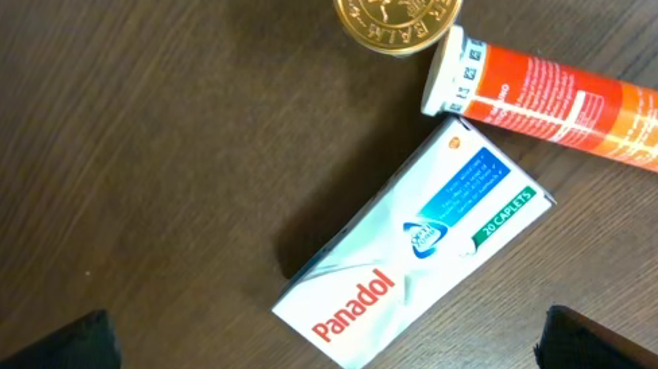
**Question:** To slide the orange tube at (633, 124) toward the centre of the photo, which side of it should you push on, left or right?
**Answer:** right

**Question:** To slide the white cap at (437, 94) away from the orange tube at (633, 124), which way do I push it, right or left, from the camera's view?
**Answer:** left

